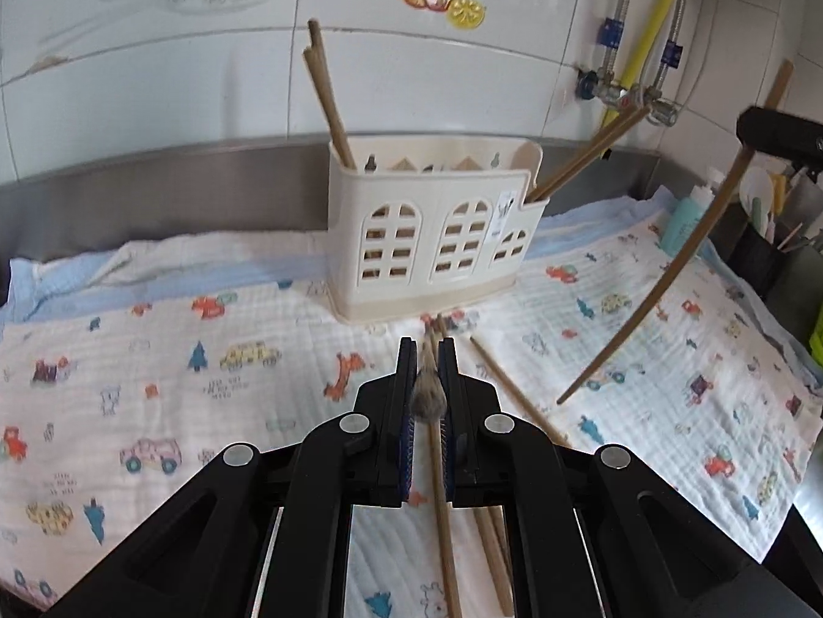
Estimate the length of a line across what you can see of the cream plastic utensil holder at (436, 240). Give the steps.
Actual size ≈ 15.5 cm
Edge pixels: (436, 136), (438, 311)
Size in the image = √((438 - 436)² + (311 - 136)²) = 175 px
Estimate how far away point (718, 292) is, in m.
0.459
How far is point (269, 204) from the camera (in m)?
0.350
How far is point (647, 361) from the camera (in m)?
0.327
